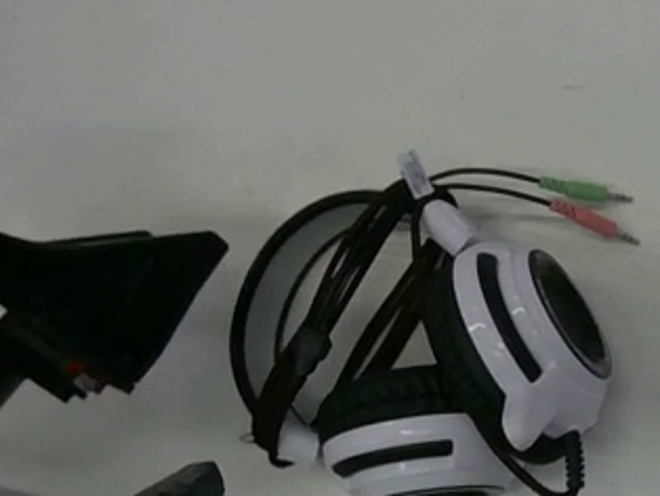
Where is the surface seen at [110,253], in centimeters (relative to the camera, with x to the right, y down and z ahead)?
(-9.1, 0.3, 37.0)

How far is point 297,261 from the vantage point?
0.488 m

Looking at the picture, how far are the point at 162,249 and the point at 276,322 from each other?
12.2 centimetres

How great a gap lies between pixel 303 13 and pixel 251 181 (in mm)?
104

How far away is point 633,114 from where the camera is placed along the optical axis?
15.88 inches

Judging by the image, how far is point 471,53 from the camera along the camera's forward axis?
455 millimetres

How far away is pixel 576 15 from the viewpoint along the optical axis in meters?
0.427

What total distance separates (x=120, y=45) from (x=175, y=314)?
0.260m

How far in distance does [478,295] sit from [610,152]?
0.126m

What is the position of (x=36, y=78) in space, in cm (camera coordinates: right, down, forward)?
(-19.6, -11.3, 62.1)

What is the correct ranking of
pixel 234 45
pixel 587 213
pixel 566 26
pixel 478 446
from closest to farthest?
1. pixel 478 446
2. pixel 587 213
3. pixel 566 26
4. pixel 234 45

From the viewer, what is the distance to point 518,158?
0.431 m

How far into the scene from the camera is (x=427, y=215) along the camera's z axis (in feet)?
1.276

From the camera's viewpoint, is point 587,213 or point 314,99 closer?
point 587,213

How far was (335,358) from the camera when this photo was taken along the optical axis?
1.534 ft

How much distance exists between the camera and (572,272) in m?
0.406

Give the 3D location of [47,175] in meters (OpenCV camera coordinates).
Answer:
(-0.186, -0.046, 0.602)

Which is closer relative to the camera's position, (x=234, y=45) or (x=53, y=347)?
(x=53, y=347)

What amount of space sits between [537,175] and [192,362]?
0.237 m

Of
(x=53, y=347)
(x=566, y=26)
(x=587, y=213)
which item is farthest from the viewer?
(x=566, y=26)

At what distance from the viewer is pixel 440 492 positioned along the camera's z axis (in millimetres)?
352

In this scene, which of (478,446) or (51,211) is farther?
(51,211)

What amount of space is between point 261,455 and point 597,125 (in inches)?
10.33
